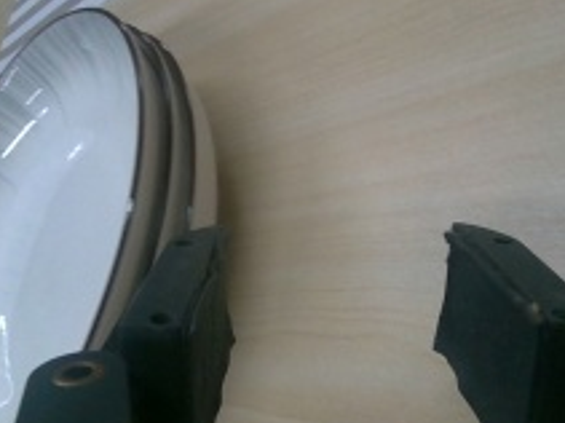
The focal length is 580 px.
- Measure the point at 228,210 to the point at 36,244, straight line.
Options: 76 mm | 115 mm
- 115 mm
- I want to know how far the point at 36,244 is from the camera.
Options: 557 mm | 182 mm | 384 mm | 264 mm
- 264 mm
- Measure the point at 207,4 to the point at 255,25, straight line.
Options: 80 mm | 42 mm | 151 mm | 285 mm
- 42 mm
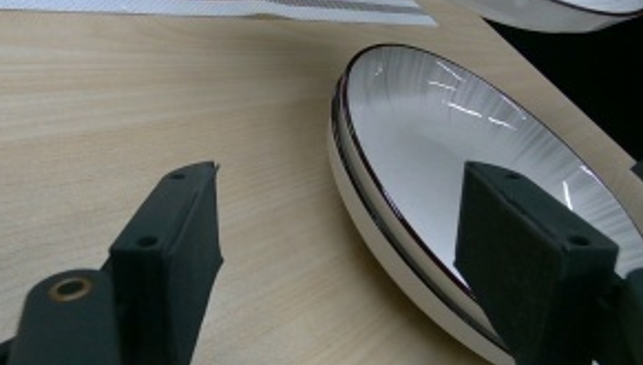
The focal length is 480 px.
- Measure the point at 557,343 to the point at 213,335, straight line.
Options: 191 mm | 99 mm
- 99 mm
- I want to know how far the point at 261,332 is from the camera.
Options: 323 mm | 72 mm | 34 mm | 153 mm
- 153 mm
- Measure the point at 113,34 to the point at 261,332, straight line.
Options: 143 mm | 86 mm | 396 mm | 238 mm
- 143 mm
